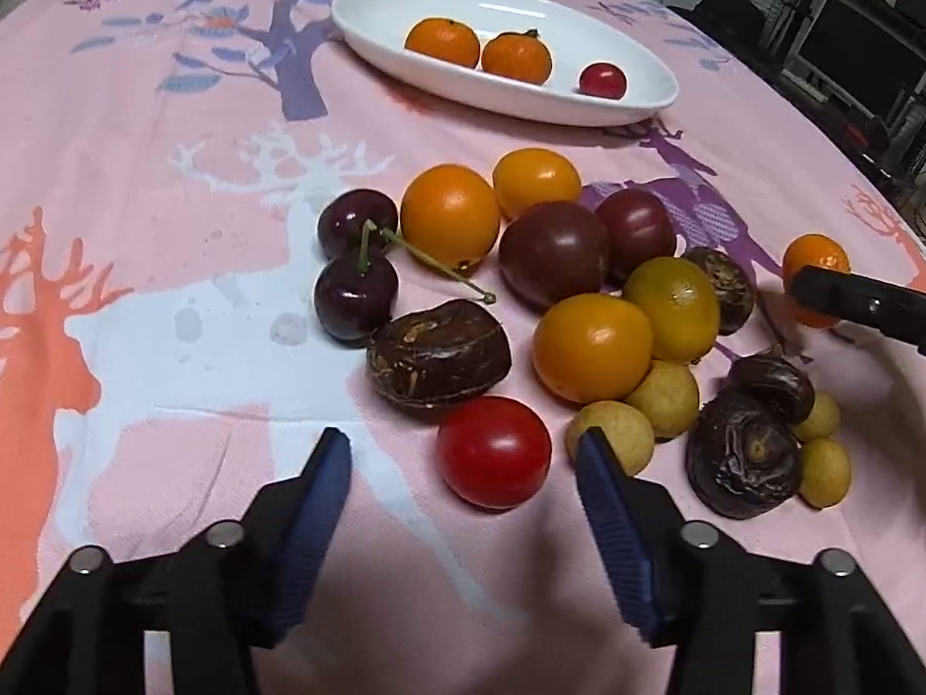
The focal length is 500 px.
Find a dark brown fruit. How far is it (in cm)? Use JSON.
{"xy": [438, 357], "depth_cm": 12.9}
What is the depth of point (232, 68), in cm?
26.0
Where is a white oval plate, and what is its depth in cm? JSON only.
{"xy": [381, 19], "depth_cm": 32.4}
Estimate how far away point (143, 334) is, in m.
0.14
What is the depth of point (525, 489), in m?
0.12
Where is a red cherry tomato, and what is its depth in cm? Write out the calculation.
Pixel: (494, 452)
Opposite edges: (436, 442), (550, 464)
Size in pixels = sqrt((550 - 436)^2 + (464 - 442)^2) = 116 px
Actual size ≈ 3.0 cm
Depth = focal length * actual size / size in pixels = 500 * 3.0 / 116 = 12.9 cm
